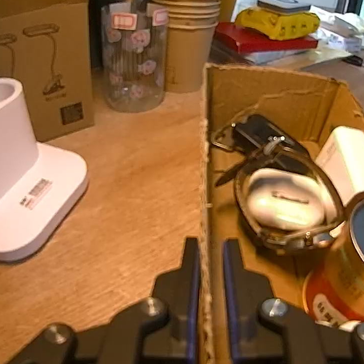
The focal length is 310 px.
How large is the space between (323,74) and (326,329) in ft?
1.443

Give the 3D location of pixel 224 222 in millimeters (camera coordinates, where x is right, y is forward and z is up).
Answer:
(27, 195, -26)

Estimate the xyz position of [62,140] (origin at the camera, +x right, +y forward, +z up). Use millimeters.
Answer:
(-110, 265, 38)

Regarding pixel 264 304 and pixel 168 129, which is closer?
pixel 264 304

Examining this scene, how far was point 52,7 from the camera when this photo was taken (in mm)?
193

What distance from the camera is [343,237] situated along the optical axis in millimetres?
120

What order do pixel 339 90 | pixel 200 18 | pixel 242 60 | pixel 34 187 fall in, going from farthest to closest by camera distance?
pixel 242 60 > pixel 200 18 > pixel 339 90 > pixel 34 187

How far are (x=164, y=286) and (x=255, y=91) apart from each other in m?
0.198

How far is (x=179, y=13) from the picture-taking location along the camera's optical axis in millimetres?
273

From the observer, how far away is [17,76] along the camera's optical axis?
0.696 feet

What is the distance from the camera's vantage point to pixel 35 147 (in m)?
0.220

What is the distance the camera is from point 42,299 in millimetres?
152

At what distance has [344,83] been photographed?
0.225 metres

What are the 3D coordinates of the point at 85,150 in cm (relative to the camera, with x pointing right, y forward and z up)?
(-8.3, 25.5, 2.7)

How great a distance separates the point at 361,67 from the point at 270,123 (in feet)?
1.231

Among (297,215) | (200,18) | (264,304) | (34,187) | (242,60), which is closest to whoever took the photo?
(264,304)

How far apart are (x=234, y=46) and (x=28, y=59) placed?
0.952 ft

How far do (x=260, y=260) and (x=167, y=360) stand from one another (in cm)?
11.7

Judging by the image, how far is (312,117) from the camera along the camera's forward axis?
0.254 meters

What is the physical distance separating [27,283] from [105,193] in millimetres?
87

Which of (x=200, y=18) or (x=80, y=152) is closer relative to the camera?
(x=80, y=152)

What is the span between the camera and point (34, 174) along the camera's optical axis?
209 millimetres
